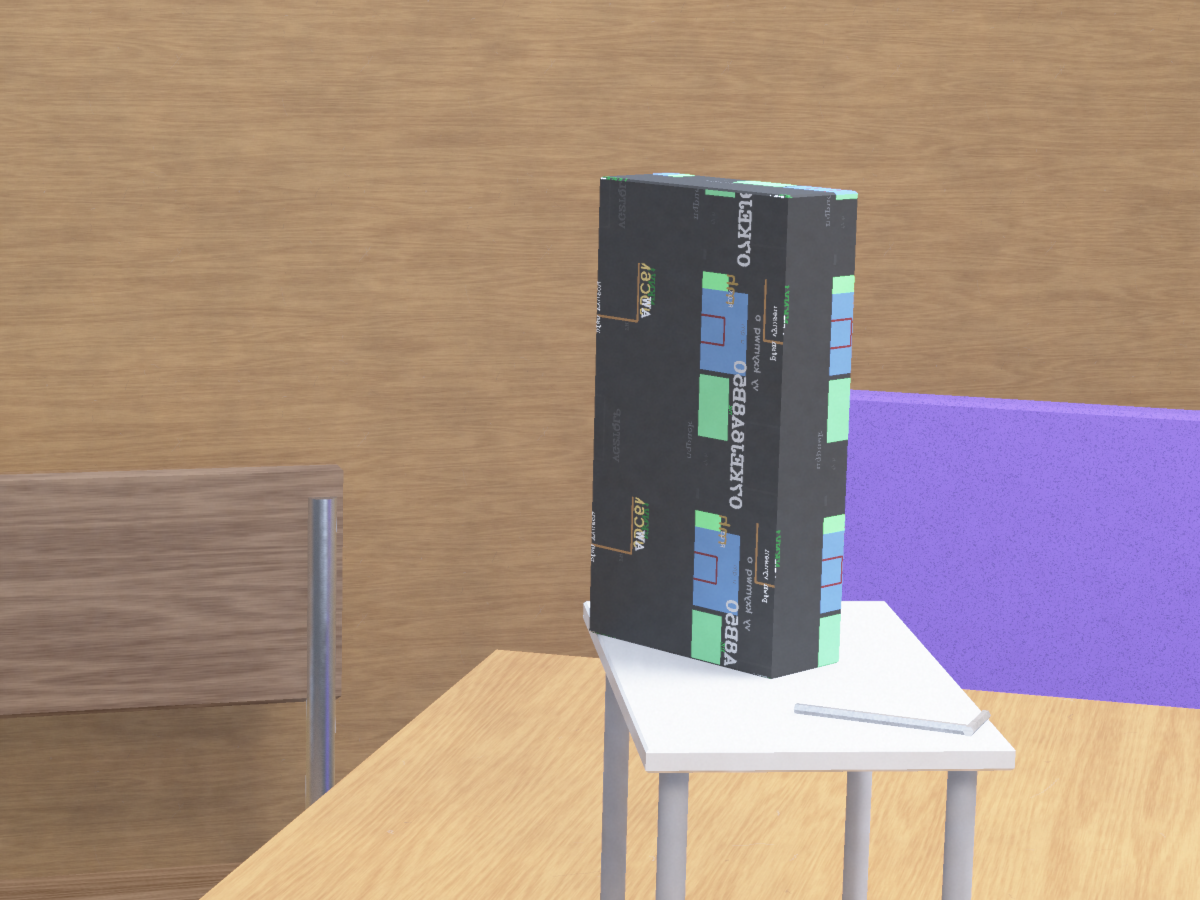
In this image, the depth of the hex key @ (x=894, y=719) is roughly 93.5 cm.
In the real scene, the hex key @ (x=894, y=719) and the box @ (x=722, y=418) are separated by 13.0 cm, point to point.
From the viewpoint of this photo, the point at (x=645, y=831) is 128.8 cm away.
Looking through the camera, the box @ (x=722, y=418) is about 99.4 cm away.
From the lens, the point at (x=819, y=697) is about 97.0 cm away.
Between the point at (x=645, y=831) and the point at (x=817, y=216), the distance is 41.0 cm.
The picture puts the point at (x=327, y=9) at a depth of 282.3 cm.
The range from the camera to the point at (x=334, y=603) is 266.1 cm.
